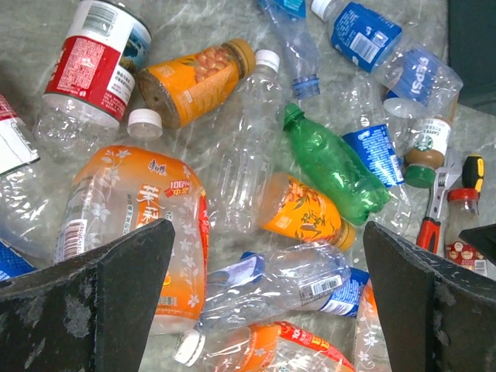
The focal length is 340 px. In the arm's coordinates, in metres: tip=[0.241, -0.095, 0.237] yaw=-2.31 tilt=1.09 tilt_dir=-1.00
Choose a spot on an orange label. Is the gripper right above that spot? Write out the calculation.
Orange label: pixel (198, 77)
Where the gripper would land: (189, 230)
Gap right in the picture ≈ -0.001 m
Gap up in the picture ≈ 0.140 m
Picture right, in the arm's axes = (cos(yaw), sin(yaw)) = (cos(-2.31), sin(-2.31)) = (-0.674, -0.739)
Picture up, in the arm's axes = (-sin(yaw), cos(yaw)) = (0.739, -0.674)
Move = gap right · picture right + gap up · picture up = -0.001 · (-0.674, -0.739) + 0.140 · (0.739, -0.674) = (0.104, -0.094) m
Target = tip + move = (0.241, -0.095) + (0.104, -0.094) = (0.345, -0.189) m
Length of the move = √(0.104² + (-0.094)²) = 0.140 m
Lined up (within 0.02 m)? 0.140 ≥ 0.02, so no
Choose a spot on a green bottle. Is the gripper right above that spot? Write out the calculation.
Green bottle: pixel (335, 168)
Where the gripper would land: (189, 230)
Gap right in the picture ≈ 0.158 m
Gap up in the picture ≈ 0.071 m
Picture right, in the arm's axes = (cos(yaw), sin(yaw)) = (cos(-2.31), sin(-2.31)) = (-0.674, -0.739)
Picture up, in the arm's axes = (-sin(yaw), cos(yaw)) = (0.739, -0.674)
Move = gap right · picture right + gap up · picture up = 0.158 · (-0.674, -0.739) + 0.071 · (0.739, -0.674) = (-0.054, -0.165) m
Target = tip + move = (0.241, -0.095) + (-0.054, -0.165) = (0.187, -0.260) m
Length of the move = √((-0.054)² + (-0.165)²) = 0.174 m
Lined up (within 0.02 m)? 0.174 ≥ 0.02, so no
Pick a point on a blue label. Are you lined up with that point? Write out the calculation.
Blue label: pixel (364, 34)
Where the gripper would land: (189, 230)
Gap right in the picture ≈ 0.188 m
Gap up in the picture ≈ 0.234 m
Picture right, in the arm's axes = (cos(yaw), sin(yaw)) = (cos(-2.31), sin(-2.31)) = (-0.674, -0.739)
Picture up, in the arm's axes = (-sin(yaw), cos(yaw)) = (0.739, -0.674)
Move = gap right · picture right + gap up · picture up = 0.188 · (-0.674, -0.739) + 0.234 · (0.739, -0.674) = (0.046, -0.297) m
Target = tip + move = (0.241, -0.095) + (0.046, -0.297) = (0.287, -0.392) m
Length of the move = √(0.046² + (-0.297)²) = 0.301 m
Lined up (within 0.02 m)? 0.301 ≥ 0.02, so no
